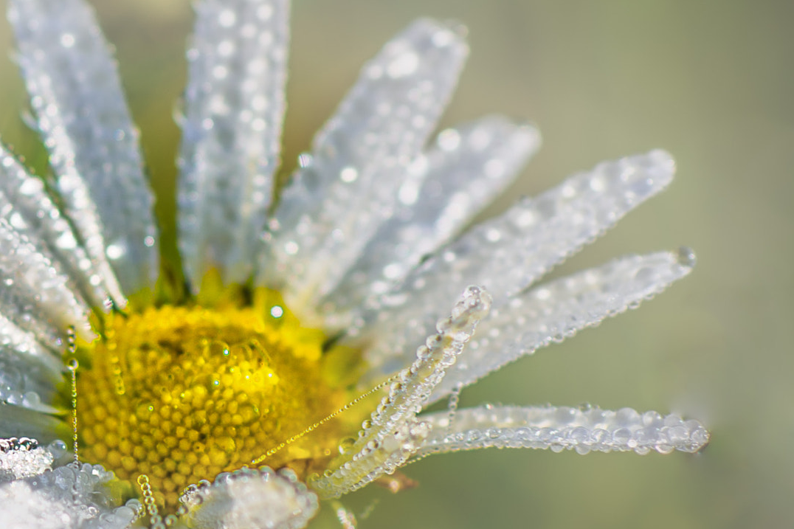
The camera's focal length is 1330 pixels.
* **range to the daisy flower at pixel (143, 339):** 0.048 metres
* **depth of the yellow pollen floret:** 0.045 metres
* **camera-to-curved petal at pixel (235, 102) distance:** 0.049 metres
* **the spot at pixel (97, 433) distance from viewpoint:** 0.045 metres
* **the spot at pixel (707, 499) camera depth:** 0.065 metres
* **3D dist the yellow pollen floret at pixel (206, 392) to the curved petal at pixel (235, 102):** 0.011 metres
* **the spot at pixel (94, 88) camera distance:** 0.048 metres
